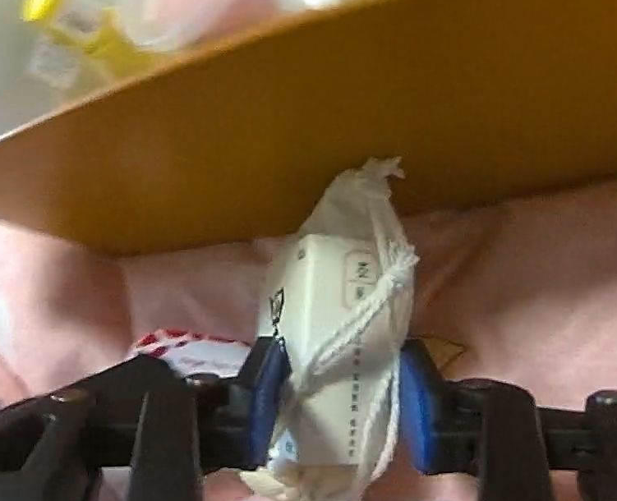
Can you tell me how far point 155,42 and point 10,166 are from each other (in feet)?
0.285

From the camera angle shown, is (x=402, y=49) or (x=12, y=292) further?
(x=12, y=292)

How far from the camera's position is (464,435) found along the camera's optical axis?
0.293 feet

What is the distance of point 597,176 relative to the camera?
0.530 ft

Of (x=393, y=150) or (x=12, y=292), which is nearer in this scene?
(x=393, y=150)

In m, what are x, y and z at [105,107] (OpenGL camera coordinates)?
(-0.047, 0.032, -0.133)

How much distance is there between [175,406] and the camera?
87mm

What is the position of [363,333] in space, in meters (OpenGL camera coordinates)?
(0.011, -0.017, -0.124)

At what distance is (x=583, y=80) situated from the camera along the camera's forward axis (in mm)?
114

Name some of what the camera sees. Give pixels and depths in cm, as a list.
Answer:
- pouch [343,355]: 12.3 cm
- box [516,84]: 11.8 cm

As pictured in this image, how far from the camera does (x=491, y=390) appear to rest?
0.302 feet

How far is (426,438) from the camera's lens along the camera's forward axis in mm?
92

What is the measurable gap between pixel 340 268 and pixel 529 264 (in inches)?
2.82

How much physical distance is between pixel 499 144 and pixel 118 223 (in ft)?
0.466

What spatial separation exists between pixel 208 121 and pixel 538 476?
4.13 inches

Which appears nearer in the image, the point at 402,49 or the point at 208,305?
the point at 402,49

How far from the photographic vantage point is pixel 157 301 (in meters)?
0.253

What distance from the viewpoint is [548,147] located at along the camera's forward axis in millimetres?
146
